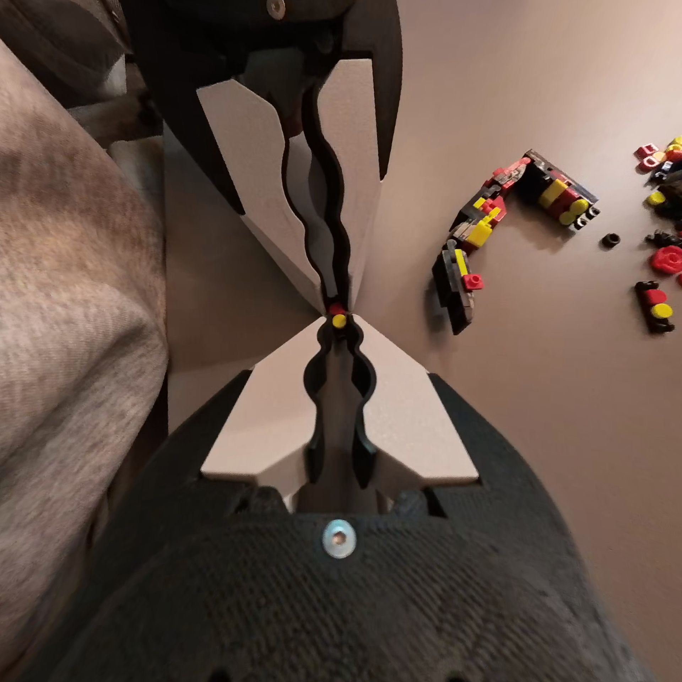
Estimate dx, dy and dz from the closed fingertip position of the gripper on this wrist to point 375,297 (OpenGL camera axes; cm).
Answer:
(2.0, 1.1, -1.2)

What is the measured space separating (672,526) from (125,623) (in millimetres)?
202

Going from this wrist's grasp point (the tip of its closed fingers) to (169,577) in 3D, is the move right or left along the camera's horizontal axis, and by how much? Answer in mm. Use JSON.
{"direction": "left", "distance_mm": 27}

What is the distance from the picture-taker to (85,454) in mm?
123

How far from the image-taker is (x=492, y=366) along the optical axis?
15.1 cm

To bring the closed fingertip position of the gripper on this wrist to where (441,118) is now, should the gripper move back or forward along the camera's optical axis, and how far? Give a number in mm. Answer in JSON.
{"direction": "forward", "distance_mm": 48}

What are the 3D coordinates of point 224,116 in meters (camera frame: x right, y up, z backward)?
(-0.041, 0.079, -0.101)

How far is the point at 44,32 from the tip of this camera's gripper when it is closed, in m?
0.227

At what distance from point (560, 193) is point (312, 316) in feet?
0.514

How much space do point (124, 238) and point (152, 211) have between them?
36 millimetres

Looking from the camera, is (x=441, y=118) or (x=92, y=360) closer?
(x=92, y=360)

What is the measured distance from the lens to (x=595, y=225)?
0.564 ft

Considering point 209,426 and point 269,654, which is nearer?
point 269,654

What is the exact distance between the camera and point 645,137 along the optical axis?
0.619 ft

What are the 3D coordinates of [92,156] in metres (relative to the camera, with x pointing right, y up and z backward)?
(-0.134, 0.099, -0.154)

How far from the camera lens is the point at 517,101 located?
7.95 inches

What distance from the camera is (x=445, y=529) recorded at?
0.167 feet

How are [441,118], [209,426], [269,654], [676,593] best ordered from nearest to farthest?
[269,654] → [209,426] → [676,593] → [441,118]

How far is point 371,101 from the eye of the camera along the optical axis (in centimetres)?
11.3

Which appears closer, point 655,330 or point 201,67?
point 201,67

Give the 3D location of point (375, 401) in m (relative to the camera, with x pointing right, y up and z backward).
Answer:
(0.010, -0.018, -0.083)

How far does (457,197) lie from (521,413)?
0.440 feet

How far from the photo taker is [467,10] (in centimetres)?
23.2

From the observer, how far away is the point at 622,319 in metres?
0.155

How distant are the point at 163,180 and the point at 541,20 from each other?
1.037ft

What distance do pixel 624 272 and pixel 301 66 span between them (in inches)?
7.76

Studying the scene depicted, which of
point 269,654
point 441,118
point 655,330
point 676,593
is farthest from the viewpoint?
point 441,118
